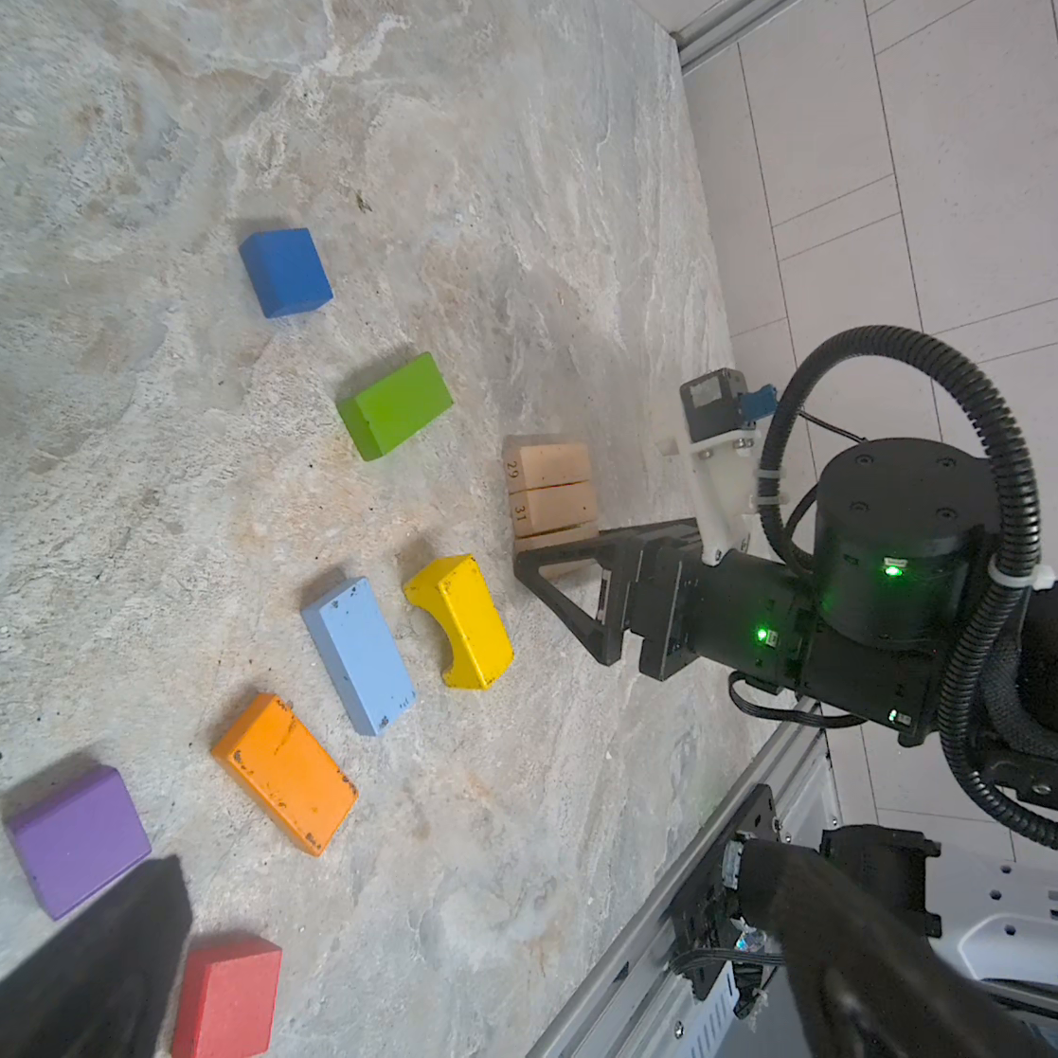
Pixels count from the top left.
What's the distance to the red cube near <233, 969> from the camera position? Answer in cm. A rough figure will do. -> 22 cm
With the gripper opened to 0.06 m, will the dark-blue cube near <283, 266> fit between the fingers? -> yes
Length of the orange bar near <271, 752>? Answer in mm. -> 61 mm
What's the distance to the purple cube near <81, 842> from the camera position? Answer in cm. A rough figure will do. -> 19 cm
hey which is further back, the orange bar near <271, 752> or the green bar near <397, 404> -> the green bar
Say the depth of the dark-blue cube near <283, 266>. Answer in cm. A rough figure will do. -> 28 cm
